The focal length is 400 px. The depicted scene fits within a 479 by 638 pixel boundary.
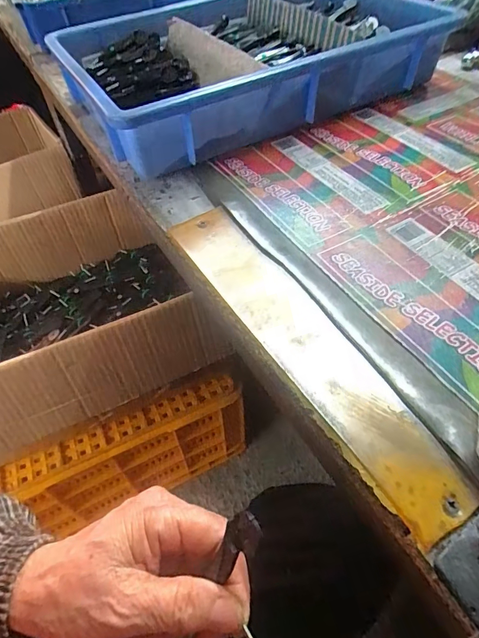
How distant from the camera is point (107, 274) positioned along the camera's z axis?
64.2cm

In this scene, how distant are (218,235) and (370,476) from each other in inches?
8.60

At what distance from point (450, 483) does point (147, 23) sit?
2.065ft

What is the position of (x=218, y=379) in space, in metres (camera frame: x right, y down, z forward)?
(-0.037, 0.104, 0.706)

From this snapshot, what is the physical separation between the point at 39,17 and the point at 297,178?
61.8 centimetres

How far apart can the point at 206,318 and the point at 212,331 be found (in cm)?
2.0

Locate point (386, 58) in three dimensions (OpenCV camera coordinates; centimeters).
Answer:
(16.4, -29.1, 44.0)

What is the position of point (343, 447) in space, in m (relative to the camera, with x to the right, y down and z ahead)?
(0.058, 0.072, 0.233)

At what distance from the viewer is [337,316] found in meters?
0.288

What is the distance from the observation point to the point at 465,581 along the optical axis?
191mm

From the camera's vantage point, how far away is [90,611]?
19.2 centimetres

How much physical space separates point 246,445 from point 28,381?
0.542 metres

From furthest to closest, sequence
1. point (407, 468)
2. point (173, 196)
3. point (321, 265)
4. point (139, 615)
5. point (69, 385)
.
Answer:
point (69, 385) → point (173, 196) → point (321, 265) → point (407, 468) → point (139, 615)

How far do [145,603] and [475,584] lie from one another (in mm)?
149

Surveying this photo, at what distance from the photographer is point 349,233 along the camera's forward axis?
0.344m

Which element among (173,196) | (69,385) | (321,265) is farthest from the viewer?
(69,385)

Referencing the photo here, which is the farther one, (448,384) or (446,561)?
(448,384)

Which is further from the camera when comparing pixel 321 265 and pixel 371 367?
pixel 321 265

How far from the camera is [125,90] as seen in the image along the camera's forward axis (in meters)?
0.502

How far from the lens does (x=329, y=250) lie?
0.331 m

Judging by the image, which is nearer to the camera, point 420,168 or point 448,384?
point 448,384

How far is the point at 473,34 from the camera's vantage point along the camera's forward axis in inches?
22.54

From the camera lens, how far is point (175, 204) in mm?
382
